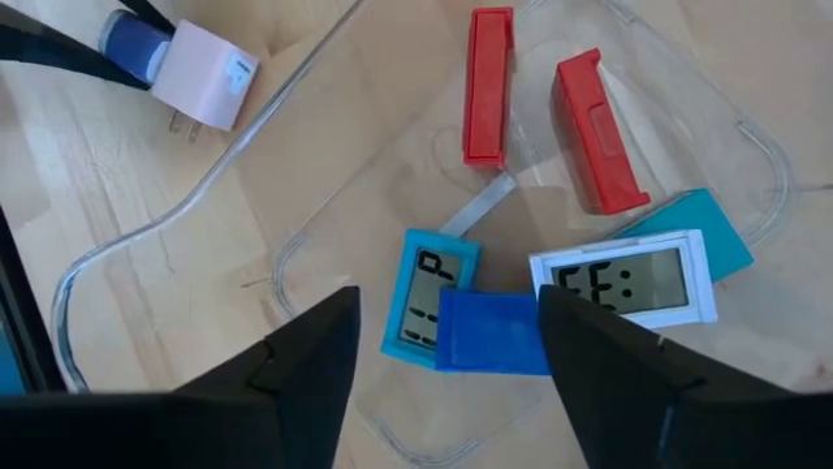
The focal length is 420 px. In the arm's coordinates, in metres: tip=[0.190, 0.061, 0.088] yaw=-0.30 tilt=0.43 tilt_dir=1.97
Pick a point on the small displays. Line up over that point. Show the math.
Small displays: pixel (625, 282)
Where the gripper would land: (495, 262)
Error right in the picture ≈ 0.052 m
Error up in the picture ≈ -0.002 m
Picture right, in the arm's axes = (cos(yaw), sin(yaw)) = (cos(-0.30), sin(-0.30)) = (0.955, -0.296)
Picture up, in the arm's axes = (-sin(yaw), cos(yaw)) = (0.296, 0.955)
Move = error right · picture right + error up · picture up = 0.052 · (0.955, -0.296) + (-0.002) · (0.296, 0.955) = (0.049, -0.017) m
New position = tip + move = (0.190, 0.061) + (0.049, -0.017) = (0.239, 0.044) m
Distance to move = √(0.049² + (-0.017)²) = 0.052 m
Lined up before moving (within 0.02 m)? 0.052 ≥ 0.02, so no
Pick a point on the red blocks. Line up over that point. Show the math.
Red blocks: pixel (488, 85)
Where the gripper would land: (495, 262)
Error right in the picture ≈ 0.000 m
Error up in the picture ≈ 0.074 m
Picture right, in the arm's axes = (cos(yaw), sin(yaw)) = (cos(-0.30), sin(-0.30)) = (0.955, -0.296)
Picture up, in the arm's axes = (-sin(yaw), cos(yaw)) = (0.296, 0.955)
Move = error right · picture right + error up · picture up = 0.000 · (0.955, -0.296) + 0.074 · (0.296, 0.955) = (0.022, 0.071) m
New position = tip + move = (0.190, 0.061) + (0.022, 0.071) = (0.212, 0.132) m
Distance to move = √(0.022² + 0.071²) = 0.074 m
Lined up before moving (within 0.02 m)? 0.074 ≥ 0.02, so no
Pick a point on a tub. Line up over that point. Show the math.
Tub: pixel (749, 143)
Where the gripper would land: (495, 262)
Error right in the picture ≈ 0.106 m
Error up in the picture ≈ 0.054 m
Picture right, in the arm's axes = (cos(yaw), sin(yaw)) = (cos(-0.30), sin(-0.30)) = (0.955, -0.296)
Picture up, in the arm's axes = (-sin(yaw), cos(yaw)) = (0.296, 0.955)
Move = error right · picture right + error up · picture up = 0.106 · (0.955, -0.296) + 0.054 · (0.296, 0.955) = (0.117, 0.020) m
New position = tip + move = (0.190, 0.061) + (0.117, 0.020) = (0.307, 0.081) m
Distance to move = √(0.117² + 0.020²) = 0.119 m
Lined up before moving (within 0.02 m)? 0.119 ≥ 0.02, so no
